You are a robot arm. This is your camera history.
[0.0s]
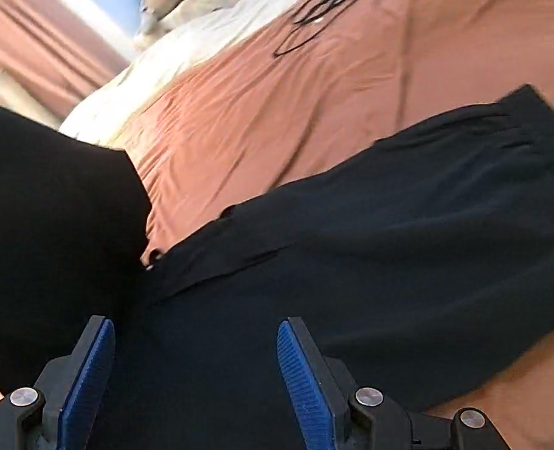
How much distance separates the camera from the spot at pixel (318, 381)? 86 mm
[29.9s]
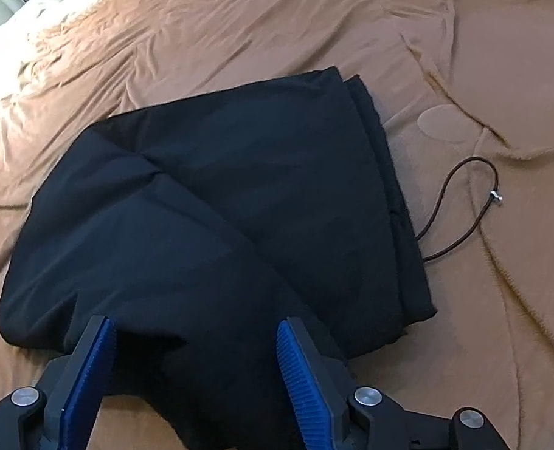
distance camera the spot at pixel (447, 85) 318 mm
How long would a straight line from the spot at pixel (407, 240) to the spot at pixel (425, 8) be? 372 mm
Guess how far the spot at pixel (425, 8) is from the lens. 412 mm
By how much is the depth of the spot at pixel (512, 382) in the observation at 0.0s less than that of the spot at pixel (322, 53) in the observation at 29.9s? 262 mm
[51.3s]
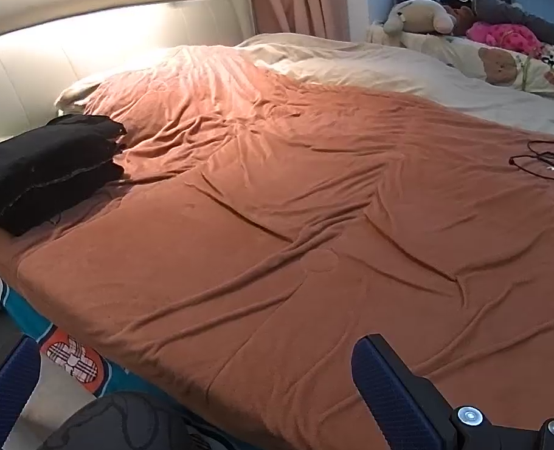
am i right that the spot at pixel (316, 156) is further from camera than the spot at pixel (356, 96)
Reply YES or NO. NO
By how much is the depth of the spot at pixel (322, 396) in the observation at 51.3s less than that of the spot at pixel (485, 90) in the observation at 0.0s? 47 mm
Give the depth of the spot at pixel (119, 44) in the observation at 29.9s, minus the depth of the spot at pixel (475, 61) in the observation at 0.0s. 326 mm
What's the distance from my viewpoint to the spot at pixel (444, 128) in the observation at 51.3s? 655 mm
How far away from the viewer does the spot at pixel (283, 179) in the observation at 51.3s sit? 509 mm
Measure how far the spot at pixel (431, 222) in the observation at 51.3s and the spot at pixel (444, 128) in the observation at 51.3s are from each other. 331 mm
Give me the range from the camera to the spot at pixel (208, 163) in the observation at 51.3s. 563 mm
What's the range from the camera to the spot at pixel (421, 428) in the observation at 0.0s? 76 mm
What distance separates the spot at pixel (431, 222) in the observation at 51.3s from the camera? 411 mm
